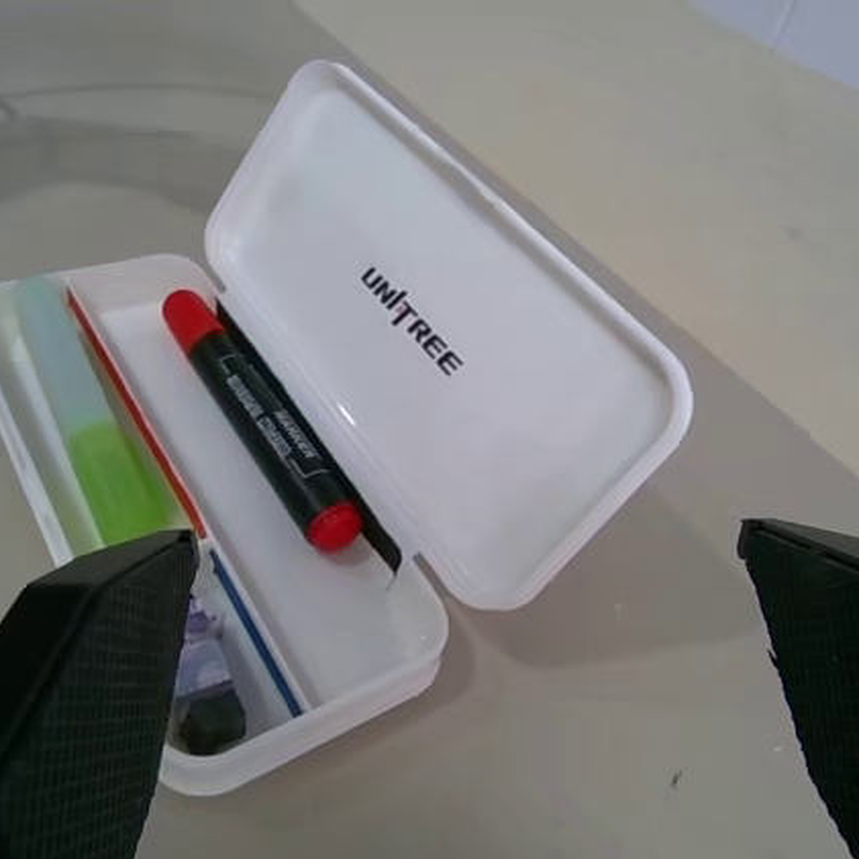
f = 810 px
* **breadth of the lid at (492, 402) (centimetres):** 9
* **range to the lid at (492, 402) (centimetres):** 23
